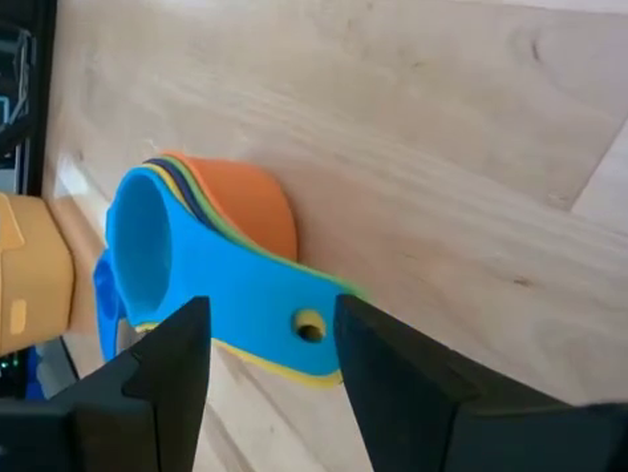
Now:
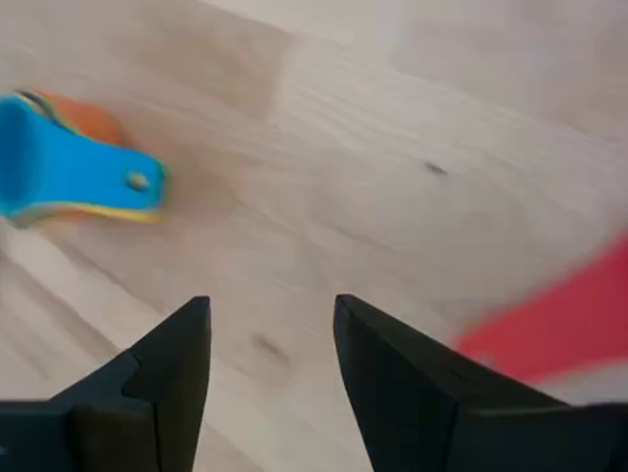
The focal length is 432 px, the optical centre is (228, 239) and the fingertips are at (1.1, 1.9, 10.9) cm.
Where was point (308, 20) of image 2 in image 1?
out of view
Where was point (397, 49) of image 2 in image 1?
out of view
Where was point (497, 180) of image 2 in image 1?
out of view
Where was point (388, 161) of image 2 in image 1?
out of view
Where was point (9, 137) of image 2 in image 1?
[144, 220]
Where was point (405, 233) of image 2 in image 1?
out of view
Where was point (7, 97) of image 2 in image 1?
[141, 170]
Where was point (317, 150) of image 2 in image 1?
out of view
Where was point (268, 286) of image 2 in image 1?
out of view
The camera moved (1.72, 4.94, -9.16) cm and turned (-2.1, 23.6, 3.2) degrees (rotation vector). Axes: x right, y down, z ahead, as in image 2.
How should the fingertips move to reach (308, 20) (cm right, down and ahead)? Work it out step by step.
In image 1: out of view, so can't triangulate
Estimated depth ~ 21.8 cm
Right of the camera = (x - centre x) * depth / focal length = (308 - 228) * 21.8 / 432 = 4.0 cm
Down from the camera = (y - centre y) * depth / focal length = (20 - 239) * 21.8 / 432 = -11.1 cm
From the fingertips = (right, down, depth) - fingertips = (4.0, -11.1, 21.8) - (1.1, 1.9, 10.9) = (2.9, -13.0, 10.9) cm
Between the fingers? no
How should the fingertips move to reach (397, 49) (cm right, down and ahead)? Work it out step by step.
In image 1: out of view, so can't triangulate
Estimated depth ~ 19.9 cm
Right of the camera = (x - centre x) * depth / focal length = (397 - 228) * 19.9 / 432 = 7.8 cm
Down from the camera = (y - centre y) * depth / focal length = (49 - 239) * 19.9 / 432 = -8.8 cm
From the fingertips = (right, down, depth) - fingertips = (7.8, -8.8, 19.9) - (1.1, 1.9, 10.9) = (6.7, -10.7, 9.0) cm
Between the fingers? no
